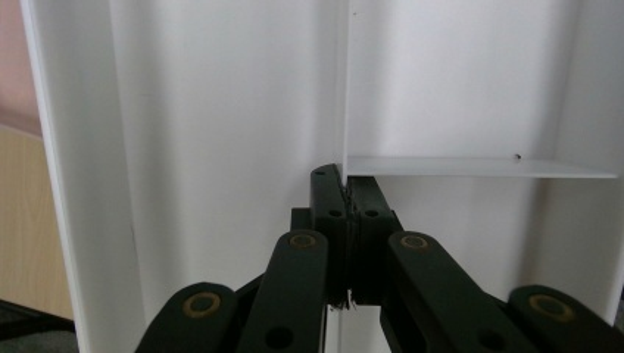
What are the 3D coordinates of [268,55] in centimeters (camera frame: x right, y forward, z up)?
(-2.3, 17.1, 6.5)

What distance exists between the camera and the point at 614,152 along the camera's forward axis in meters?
0.144

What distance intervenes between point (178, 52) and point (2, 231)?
0.309 metres

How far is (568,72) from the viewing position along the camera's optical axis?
0.167 meters

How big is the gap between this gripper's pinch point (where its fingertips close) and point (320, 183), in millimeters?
9

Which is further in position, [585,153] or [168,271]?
[168,271]

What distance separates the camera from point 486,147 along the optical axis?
0.570ft

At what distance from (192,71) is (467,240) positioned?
18.1 cm

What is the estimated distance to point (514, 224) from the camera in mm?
181

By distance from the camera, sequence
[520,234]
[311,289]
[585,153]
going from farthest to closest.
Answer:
[520,234] > [585,153] > [311,289]

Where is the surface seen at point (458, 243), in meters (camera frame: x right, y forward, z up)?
(0.084, 0.184, -0.038)

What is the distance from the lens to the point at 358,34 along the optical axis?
0.165 m

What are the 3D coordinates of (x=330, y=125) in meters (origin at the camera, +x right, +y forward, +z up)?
(0.010, 0.175, 0.028)

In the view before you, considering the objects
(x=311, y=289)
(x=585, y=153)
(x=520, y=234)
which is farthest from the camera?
(x=520, y=234)

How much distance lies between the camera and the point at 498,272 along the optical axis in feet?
0.611

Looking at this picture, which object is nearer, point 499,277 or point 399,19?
point 399,19

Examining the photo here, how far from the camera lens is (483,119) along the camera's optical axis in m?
0.172

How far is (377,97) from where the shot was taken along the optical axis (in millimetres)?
170

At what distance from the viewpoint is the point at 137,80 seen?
0.569 ft

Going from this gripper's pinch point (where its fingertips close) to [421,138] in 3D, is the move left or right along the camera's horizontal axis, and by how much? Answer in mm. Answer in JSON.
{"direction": "right", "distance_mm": 50}

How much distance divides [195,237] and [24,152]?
0.775 ft

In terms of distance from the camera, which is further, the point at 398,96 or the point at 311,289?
the point at 398,96

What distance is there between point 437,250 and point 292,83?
128 millimetres

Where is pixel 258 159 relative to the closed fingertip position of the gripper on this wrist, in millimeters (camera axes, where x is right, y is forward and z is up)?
(-40, 67, 17)

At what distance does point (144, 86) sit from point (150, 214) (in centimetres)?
7.3

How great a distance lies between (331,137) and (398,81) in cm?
4.6

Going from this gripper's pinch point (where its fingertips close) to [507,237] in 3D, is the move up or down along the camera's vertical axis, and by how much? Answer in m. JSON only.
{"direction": "down", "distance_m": 0.028}
